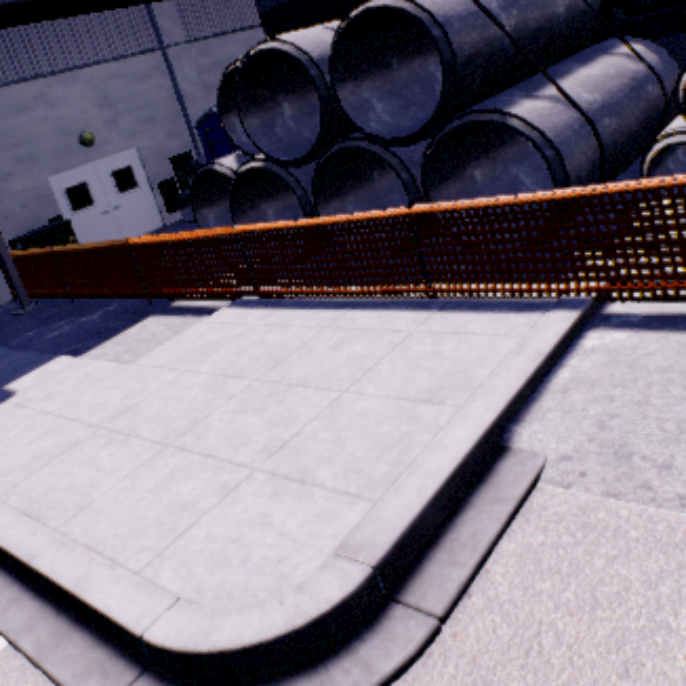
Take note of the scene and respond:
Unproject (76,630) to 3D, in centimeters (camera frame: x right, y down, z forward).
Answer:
(-187, 196, 483)

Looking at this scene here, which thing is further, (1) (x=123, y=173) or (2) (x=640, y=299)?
(1) (x=123, y=173)

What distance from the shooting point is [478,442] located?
5255 millimetres

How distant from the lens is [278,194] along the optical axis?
42.6 feet

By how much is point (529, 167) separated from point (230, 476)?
8150 mm

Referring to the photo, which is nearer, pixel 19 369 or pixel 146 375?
pixel 146 375

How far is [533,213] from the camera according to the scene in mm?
6845

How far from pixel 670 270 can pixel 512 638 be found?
4463mm

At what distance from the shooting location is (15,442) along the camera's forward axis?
24.9 feet

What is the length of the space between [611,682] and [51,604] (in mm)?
3788

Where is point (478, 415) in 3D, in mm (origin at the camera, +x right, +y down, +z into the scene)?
(1028, 522, 5518)

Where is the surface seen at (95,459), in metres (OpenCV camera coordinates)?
(-2.47, 1.12, 6.66)

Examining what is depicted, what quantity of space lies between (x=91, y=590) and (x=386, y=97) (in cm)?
814

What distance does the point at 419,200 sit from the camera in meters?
9.73

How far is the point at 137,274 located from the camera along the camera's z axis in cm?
1191

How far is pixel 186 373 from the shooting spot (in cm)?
808

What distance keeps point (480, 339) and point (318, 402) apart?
1698 millimetres

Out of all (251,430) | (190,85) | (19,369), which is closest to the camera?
(251,430)

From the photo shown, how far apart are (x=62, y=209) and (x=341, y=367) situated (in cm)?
1314

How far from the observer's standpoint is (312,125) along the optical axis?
11880mm

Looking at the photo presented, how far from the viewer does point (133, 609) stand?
178 inches

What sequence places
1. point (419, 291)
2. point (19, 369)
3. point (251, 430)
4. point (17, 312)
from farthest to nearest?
point (17, 312), point (19, 369), point (419, 291), point (251, 430)

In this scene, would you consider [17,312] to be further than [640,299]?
Yes
